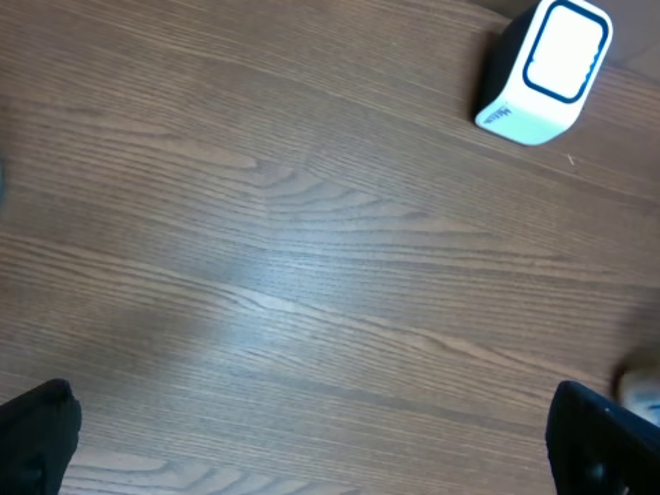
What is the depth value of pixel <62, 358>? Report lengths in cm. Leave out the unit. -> 35.8
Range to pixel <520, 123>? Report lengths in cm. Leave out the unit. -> 48.2
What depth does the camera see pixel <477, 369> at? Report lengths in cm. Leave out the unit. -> 48.1
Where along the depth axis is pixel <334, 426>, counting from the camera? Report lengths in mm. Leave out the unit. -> 427
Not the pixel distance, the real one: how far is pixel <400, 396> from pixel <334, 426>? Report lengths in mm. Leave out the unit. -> 74
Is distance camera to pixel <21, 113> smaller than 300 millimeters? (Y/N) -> N
